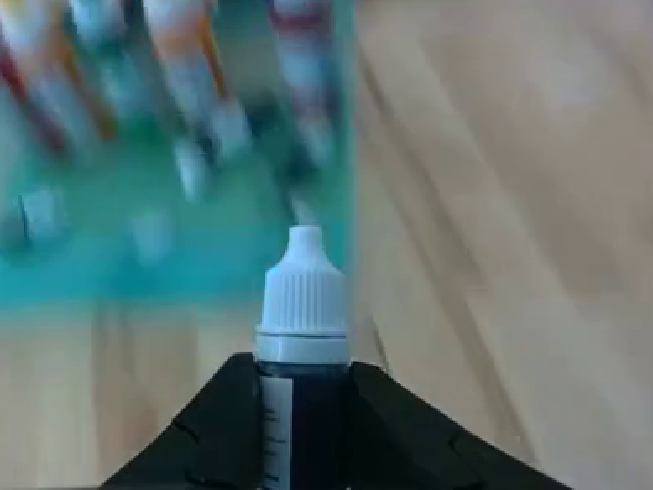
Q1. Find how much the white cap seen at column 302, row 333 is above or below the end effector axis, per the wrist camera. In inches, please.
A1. 0.6 inches up

